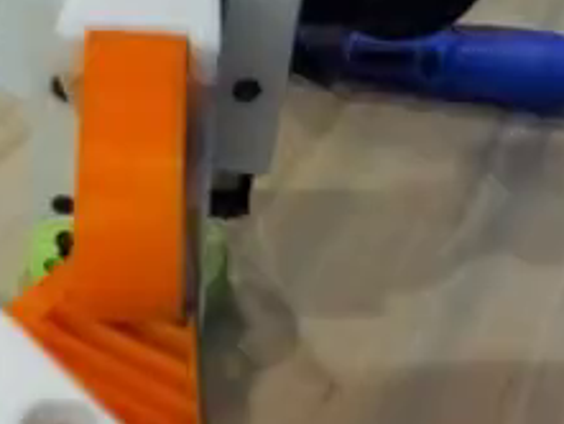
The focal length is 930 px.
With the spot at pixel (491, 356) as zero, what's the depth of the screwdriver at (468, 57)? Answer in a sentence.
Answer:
The screwdriver at (468, 57) sits 0.15 metres further back.
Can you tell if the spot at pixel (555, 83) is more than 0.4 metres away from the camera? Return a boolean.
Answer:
true
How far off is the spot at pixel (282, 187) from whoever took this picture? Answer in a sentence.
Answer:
It's roughly 0.49 metres from the lens.
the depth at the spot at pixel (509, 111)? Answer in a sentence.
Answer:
The depth is 0.58 metres.
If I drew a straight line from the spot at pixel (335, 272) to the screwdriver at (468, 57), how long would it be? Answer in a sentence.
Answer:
The distance is about 0.18 metres.
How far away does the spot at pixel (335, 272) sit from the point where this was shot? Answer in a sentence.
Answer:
That's 0.45 metres.
